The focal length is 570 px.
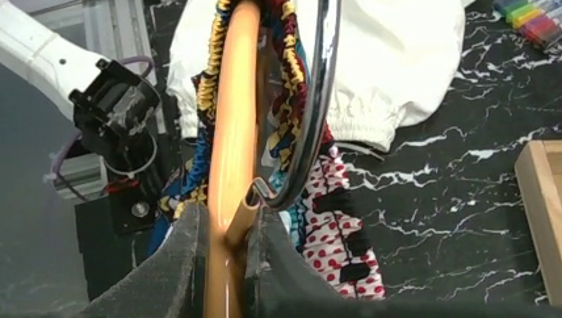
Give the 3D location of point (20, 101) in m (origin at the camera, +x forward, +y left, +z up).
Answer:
(0.765, 0.357, 0.078)

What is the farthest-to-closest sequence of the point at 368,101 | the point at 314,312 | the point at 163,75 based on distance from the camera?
the point at 163,75
the point at 368,101
the point at 314,312

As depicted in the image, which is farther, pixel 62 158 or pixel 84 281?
pixel 62 158

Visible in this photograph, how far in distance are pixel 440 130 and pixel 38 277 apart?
0.50 meters

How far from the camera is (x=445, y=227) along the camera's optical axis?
0.63m

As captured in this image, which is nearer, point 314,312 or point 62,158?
point 314,312

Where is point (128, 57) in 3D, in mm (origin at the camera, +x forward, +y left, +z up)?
(792, 216, 143)

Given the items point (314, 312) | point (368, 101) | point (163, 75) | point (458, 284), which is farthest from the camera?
point (163, 75)

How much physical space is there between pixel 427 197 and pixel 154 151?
318 millimetres

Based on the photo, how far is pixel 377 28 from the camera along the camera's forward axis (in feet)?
2.35

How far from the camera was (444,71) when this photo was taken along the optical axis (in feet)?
2.36

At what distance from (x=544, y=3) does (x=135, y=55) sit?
22.44 inches

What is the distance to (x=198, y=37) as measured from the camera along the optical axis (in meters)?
0.76

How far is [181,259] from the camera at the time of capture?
101mm

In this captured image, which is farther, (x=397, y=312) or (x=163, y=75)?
(x=163, y=75)

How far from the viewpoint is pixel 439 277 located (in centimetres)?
60.0

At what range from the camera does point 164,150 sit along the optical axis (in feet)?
2.27

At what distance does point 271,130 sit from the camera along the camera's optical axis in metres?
0.21

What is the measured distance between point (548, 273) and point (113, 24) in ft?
2.14

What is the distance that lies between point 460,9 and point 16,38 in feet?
1.78

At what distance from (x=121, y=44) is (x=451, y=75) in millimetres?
454

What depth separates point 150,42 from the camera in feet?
2.65

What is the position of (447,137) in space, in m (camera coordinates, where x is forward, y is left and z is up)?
(0.690, -0.199, 0.026)
